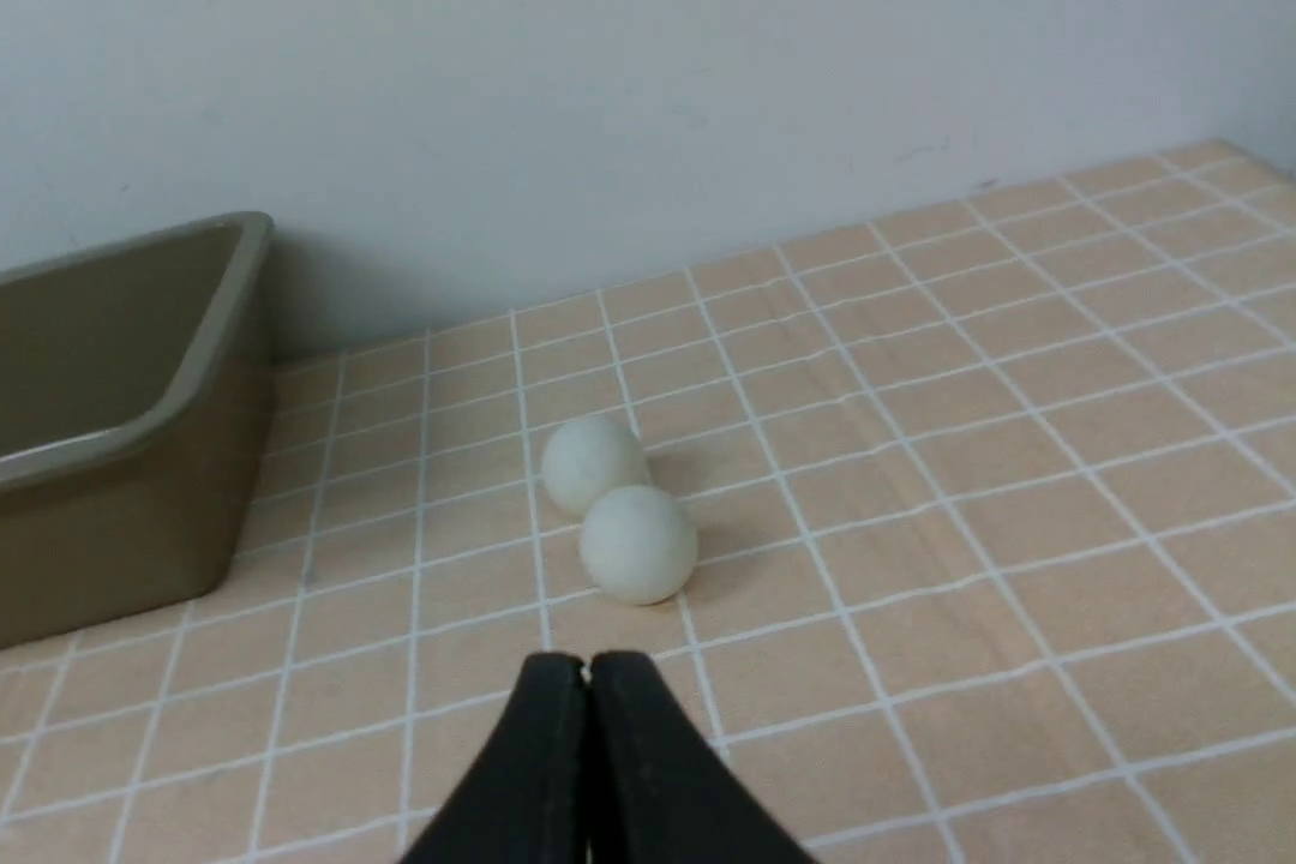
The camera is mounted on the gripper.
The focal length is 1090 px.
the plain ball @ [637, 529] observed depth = 35 cm.
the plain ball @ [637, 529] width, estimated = 4 cm.
